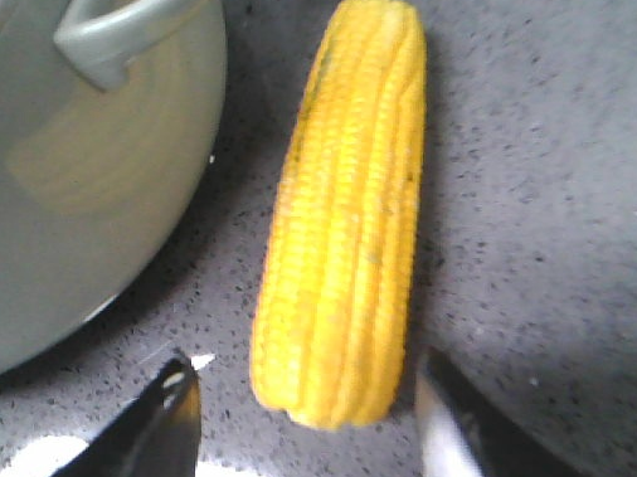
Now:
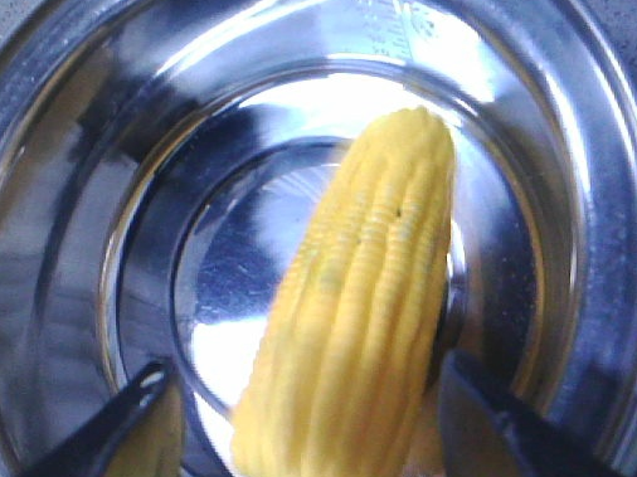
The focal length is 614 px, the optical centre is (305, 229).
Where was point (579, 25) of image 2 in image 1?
out of view
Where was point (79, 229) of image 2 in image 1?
out of view
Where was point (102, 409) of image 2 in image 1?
on the gripper
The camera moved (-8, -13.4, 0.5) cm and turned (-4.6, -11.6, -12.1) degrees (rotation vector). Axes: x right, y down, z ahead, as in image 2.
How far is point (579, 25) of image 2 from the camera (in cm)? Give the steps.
Match in image 1: out of view, so can't triangulate
Depth ≈ 16.0 cm
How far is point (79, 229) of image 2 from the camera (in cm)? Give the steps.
Match in image 1: out of view, so can't triangulate
Depth ≈ 27.2 cm
